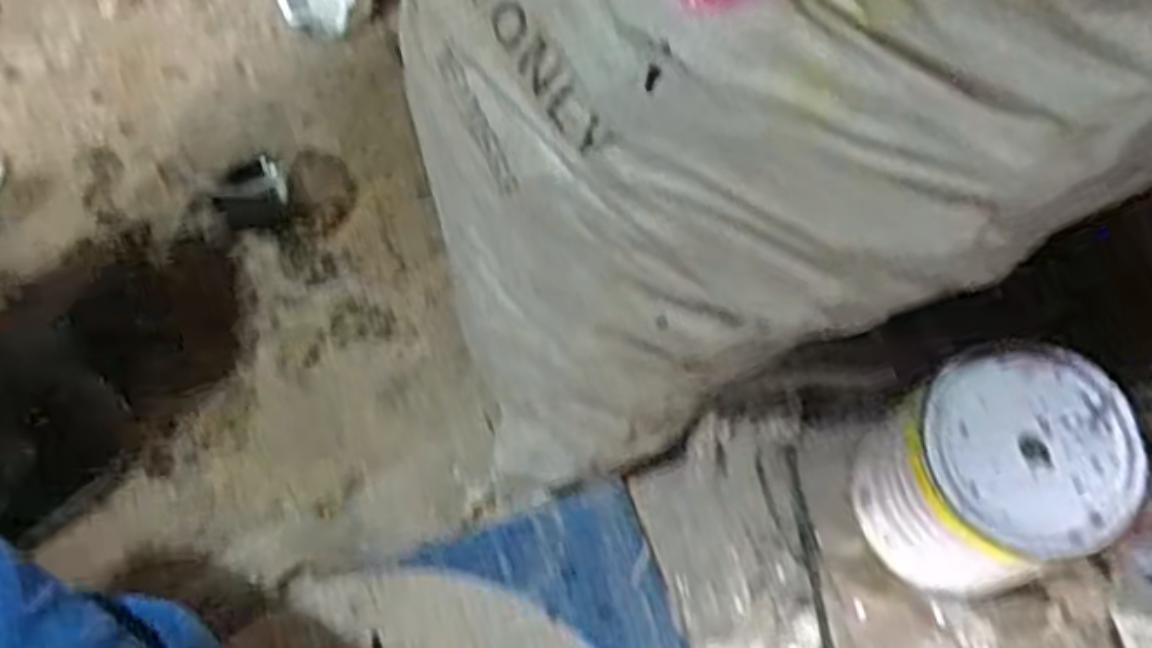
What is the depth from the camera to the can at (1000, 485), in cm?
59.9
